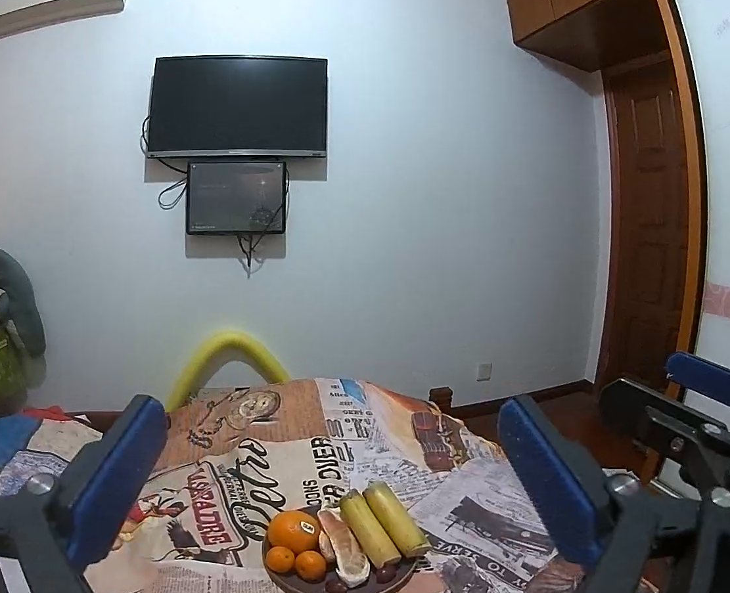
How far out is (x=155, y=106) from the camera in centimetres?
131.4

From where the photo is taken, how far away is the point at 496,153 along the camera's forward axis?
1.88 meters

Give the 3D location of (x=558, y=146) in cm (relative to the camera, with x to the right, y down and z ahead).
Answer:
(111.8, -83.6, 200.1)

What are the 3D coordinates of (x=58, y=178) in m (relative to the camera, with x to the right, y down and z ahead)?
(-1.283, -0.492, 1.290)

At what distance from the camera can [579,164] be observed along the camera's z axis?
2.07 m

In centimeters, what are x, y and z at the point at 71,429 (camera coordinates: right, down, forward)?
(-80.0, 38.0, 85.4)

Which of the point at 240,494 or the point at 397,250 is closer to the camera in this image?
the point at 240,494

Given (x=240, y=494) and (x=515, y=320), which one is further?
(x=515, y=320)

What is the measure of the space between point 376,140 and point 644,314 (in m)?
1.72

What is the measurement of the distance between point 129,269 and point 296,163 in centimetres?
83.2

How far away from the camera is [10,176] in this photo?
1.20 metres

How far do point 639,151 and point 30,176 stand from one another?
10.091 feet

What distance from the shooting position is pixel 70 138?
1.28 metres

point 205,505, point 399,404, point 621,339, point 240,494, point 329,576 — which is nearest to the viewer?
point 329,576

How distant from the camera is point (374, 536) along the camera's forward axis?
0.42 metres

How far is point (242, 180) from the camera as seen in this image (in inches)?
57.95

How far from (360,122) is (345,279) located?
2.280 feet

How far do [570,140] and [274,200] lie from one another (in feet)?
5.65

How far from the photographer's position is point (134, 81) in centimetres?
132.5

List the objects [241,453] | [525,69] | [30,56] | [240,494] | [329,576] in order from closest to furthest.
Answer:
1. [329,576]
2. [240,494]
3. [241,453]
4. [30,56]
5. [525,69]

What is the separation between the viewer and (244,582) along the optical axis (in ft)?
1.21

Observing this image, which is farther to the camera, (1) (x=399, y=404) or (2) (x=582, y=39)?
(2) (x=582, y=39)

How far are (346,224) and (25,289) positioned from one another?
1421 mm
